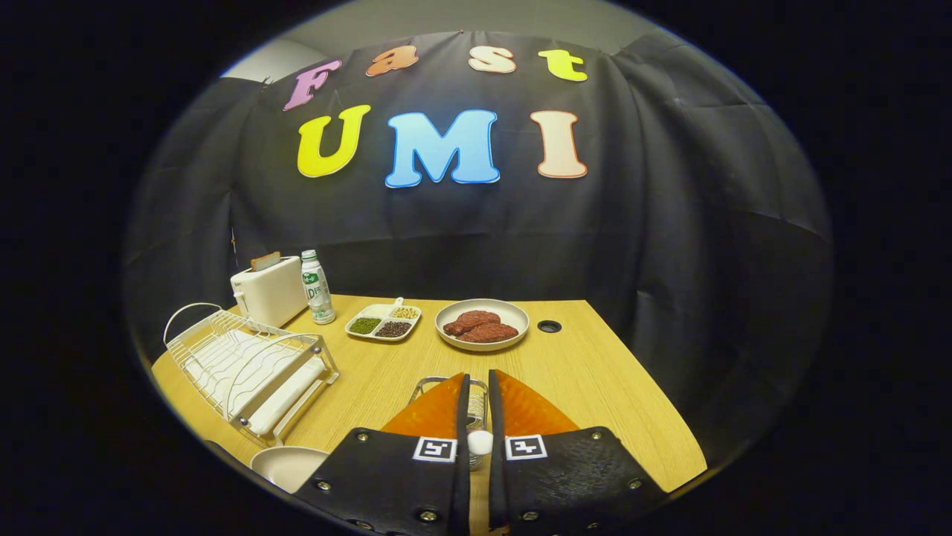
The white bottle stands 20.1 cm high.
